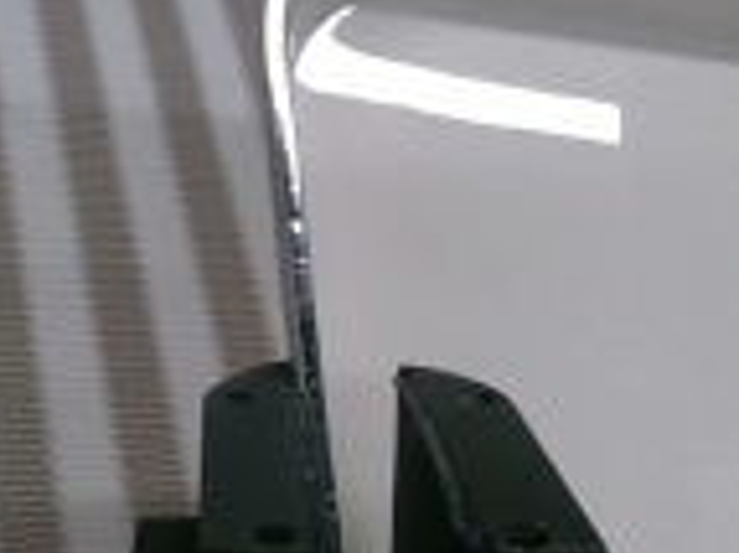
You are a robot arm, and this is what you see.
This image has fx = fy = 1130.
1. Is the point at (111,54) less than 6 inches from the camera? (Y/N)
N
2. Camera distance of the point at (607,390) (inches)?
Maybe 6.0 inches.
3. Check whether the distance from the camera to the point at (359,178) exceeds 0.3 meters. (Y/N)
N
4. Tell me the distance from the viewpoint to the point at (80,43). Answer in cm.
Somewhere near 24.7 centimeters.
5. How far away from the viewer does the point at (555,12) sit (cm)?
Roughly 17.9 centimeters.
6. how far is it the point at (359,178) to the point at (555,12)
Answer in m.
Straight line: 0.046 meters.
